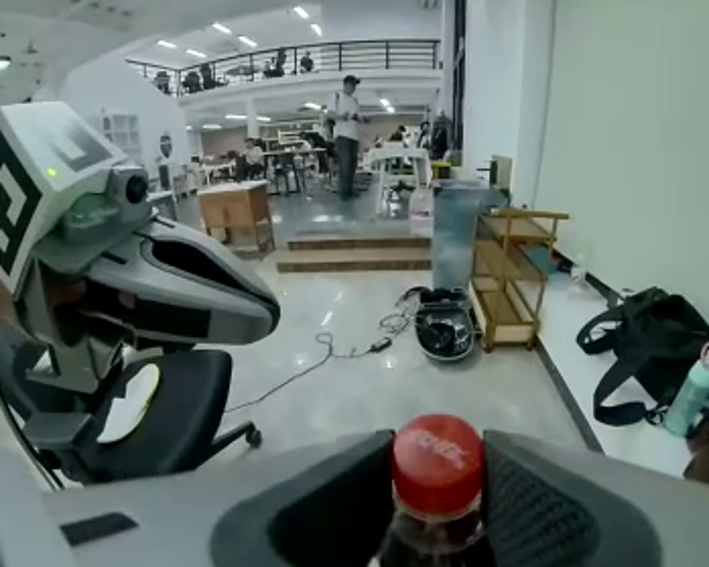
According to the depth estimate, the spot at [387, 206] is three hundred sixty-seven centimetres from the camera.
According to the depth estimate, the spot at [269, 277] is two hundred eighty-nine centimetres from the camera.
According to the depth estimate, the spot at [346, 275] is two hundred seventy-seven centimetres from the camera.
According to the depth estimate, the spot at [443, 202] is one hundred ninety-five centimetres from the camera.
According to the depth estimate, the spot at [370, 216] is three hundred sixty centimetres from the camera.
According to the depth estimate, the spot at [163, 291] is fifteen centimetres from the camera.
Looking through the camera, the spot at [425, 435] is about ten centimetres away.
